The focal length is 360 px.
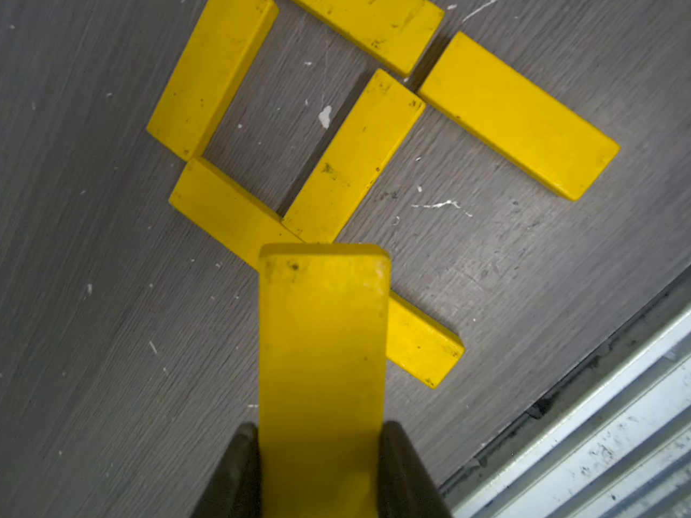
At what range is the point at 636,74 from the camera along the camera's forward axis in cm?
18.0

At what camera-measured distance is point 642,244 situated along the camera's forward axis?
19.9cm

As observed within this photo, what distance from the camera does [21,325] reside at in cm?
24.2

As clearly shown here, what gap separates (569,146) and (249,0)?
6.55 inches

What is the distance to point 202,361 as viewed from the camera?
23.7cm

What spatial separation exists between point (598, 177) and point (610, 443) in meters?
0.142

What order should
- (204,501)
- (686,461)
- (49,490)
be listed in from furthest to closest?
(49,490), (686,461), (204,501)

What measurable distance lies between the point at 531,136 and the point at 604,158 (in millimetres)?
33

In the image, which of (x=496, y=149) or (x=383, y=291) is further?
(x=496, y=149)

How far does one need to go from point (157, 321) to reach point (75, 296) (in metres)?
0.062

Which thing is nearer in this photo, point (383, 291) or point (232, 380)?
point (383, 291)

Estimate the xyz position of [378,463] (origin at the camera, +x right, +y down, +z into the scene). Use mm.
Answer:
(7, 43, 85)

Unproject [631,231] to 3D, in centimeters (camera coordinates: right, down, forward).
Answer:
(14.3, -1.3, 19.7)

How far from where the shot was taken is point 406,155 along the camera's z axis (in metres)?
0.195

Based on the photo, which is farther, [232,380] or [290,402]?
[232,380]

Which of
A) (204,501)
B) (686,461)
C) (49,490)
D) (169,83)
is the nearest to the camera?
(204,501)

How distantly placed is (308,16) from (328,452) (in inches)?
7.39

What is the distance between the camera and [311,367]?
0.077 m

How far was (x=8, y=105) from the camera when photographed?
20.3cm

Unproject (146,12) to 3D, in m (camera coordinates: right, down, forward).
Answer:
(-0.111, -0.128, 0.185)

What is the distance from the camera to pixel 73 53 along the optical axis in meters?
0.193

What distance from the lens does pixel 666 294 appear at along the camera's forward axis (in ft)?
0.669

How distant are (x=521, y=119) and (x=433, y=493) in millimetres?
162
